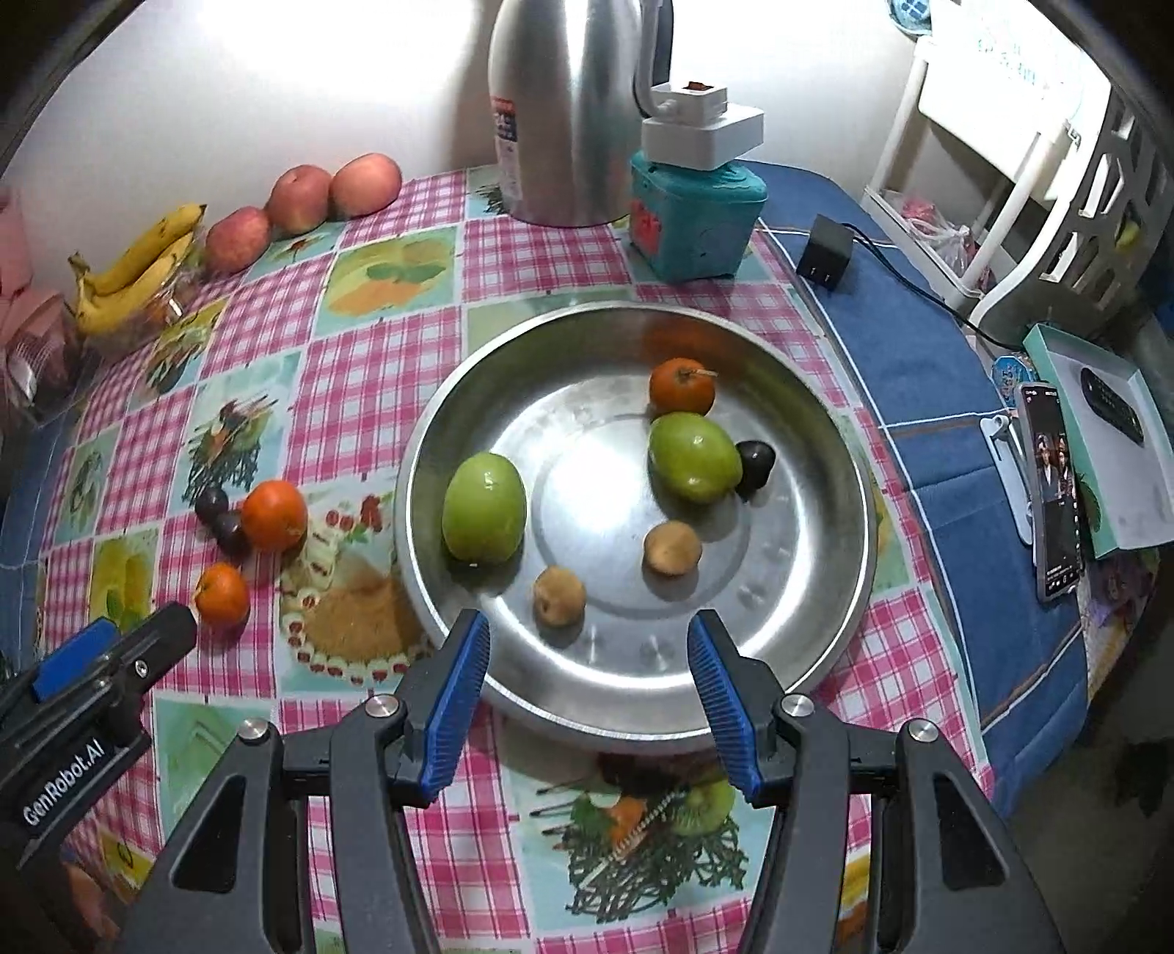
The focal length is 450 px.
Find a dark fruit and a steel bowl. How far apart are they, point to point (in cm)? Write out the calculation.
Dark fruit: pixel (756, 455), depth ≈ 21.8 cm
Steel bowl: pixel (556, 395), depth ≈ 25.2 cm
Difference in the image plane ≈ 11.0 cm
Depth difference = 25.2 − 21.8 = 3.4 cm
Distance = √(difference in the image plane² + depth difference²) = √(11.0² + 3.4²) = 11.5 cm
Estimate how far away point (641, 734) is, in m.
0.156
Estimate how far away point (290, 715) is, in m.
0.180
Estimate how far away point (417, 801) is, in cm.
6.3
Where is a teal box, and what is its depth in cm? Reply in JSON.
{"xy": [690, 220], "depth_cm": 24.1}
